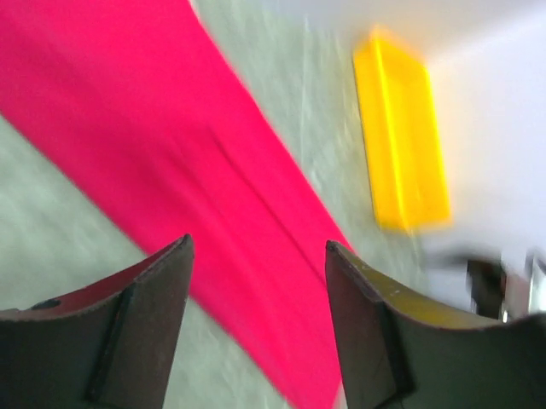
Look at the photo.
* **the spot at pixel (86, 359) observed depth:** 6.6 centimetres
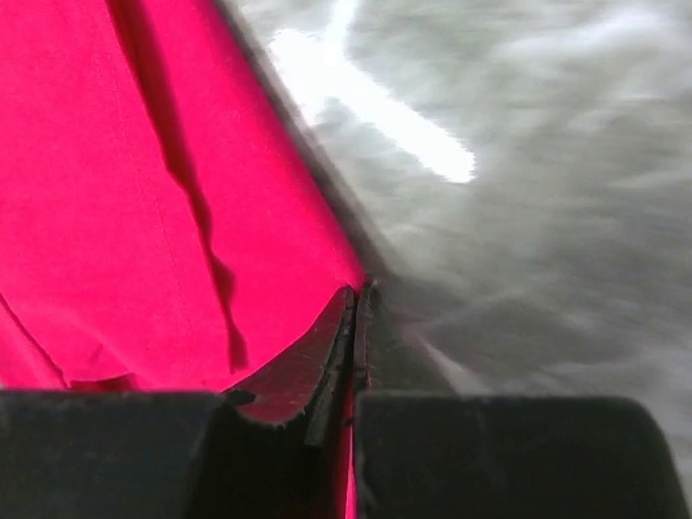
* **the spot at pixel (676, 430) observed depth:** 12.4 centimetres
